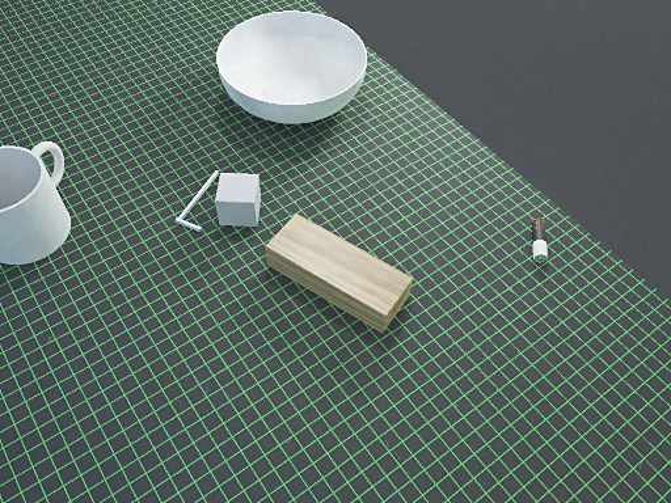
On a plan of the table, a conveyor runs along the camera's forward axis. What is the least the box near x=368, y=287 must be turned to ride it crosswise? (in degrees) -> 34 degrees.
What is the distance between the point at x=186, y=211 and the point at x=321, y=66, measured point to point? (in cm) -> 28.8 centimetres.
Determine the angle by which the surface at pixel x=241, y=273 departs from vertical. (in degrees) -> 90 degrees.
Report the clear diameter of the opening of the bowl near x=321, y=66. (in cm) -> 17.9 centimetres.
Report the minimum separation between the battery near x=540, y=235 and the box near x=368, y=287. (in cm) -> 14.2 centimetres.
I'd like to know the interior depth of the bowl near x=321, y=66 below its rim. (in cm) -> 6.3 centimetres.
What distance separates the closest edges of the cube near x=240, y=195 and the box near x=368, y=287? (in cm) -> 4.0 centimetres.
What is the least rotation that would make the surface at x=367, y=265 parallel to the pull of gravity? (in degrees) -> 90 degrees.
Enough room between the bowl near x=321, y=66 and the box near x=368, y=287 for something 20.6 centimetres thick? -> No.
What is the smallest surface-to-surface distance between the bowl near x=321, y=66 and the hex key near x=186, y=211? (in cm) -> 8.1 centimetres.
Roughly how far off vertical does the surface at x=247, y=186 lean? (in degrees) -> 90 degrees.
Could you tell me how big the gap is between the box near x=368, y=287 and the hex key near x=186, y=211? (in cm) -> 8.5 centimetres.
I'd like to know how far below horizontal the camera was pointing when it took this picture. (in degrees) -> 54 degrees.
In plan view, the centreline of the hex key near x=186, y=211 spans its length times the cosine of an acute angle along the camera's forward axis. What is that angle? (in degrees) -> 22 degrees.
